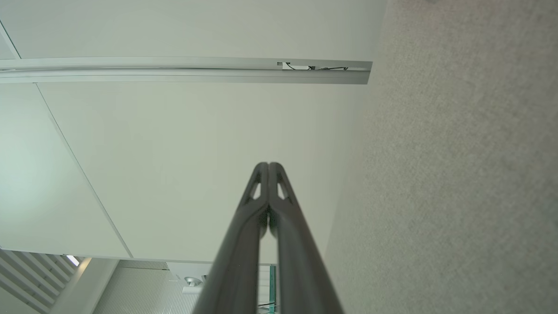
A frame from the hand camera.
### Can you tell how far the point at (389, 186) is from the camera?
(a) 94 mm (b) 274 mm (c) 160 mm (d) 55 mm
b

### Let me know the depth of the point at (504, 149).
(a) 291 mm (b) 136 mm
b

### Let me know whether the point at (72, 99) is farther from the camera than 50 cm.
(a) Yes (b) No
a

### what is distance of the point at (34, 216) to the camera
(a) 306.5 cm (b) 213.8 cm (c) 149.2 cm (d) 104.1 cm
d

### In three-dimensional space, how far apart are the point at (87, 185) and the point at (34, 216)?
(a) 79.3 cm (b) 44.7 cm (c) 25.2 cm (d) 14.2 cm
b

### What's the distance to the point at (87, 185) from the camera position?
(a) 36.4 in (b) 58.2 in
a

